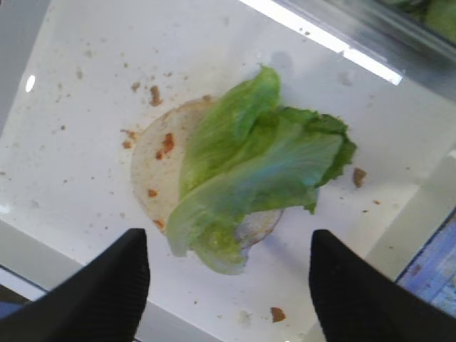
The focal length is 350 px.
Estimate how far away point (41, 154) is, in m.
0.22
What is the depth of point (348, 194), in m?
0.20
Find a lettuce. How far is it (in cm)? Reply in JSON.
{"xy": [260, 156], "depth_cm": 16.3}
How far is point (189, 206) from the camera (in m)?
0.18
